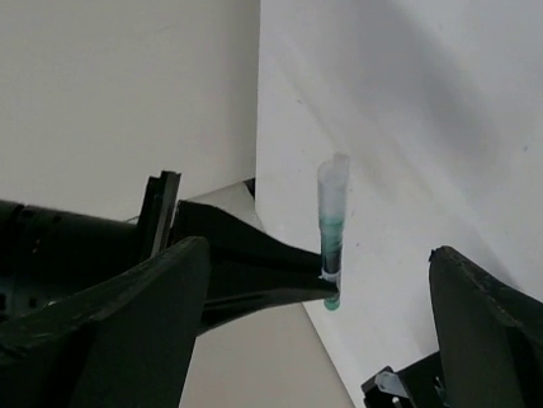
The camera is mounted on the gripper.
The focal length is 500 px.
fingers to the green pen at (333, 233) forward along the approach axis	4.0 cm
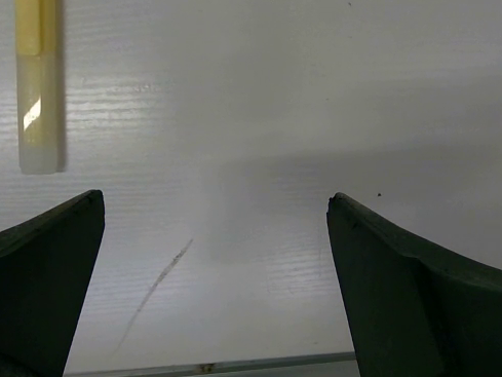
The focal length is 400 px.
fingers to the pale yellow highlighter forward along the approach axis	10.4 cm
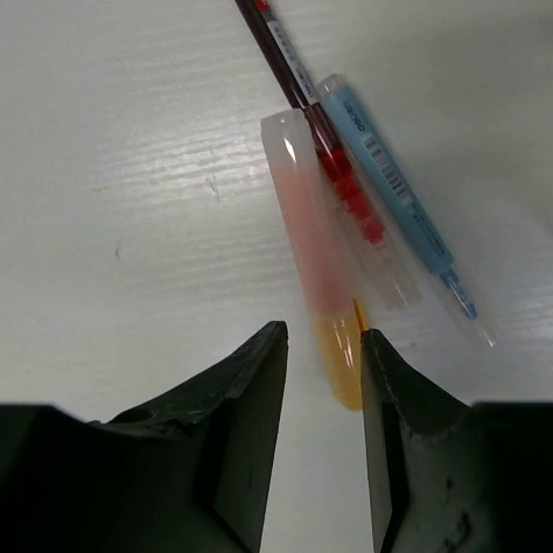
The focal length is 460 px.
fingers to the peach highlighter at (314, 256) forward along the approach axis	3.6 cm
